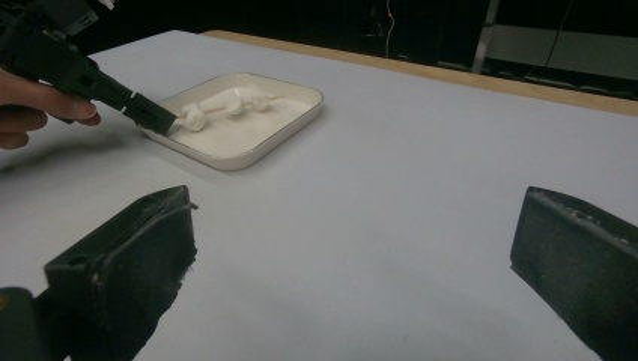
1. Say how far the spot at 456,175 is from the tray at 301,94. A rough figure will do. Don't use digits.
nineteen centimetres
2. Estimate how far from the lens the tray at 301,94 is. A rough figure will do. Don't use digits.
thirty-six centimetres
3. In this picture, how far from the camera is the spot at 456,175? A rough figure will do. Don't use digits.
twenty-six centimetres
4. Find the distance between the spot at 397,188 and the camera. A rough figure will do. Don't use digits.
twenty-five centimetres
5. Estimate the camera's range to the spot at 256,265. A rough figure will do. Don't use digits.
twenty centimetres
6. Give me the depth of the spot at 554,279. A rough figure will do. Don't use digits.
eight centimetres
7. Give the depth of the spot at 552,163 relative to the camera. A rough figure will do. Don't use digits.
twenty-six centimetres
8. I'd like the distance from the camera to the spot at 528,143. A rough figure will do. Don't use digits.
twenty-nine centimetres
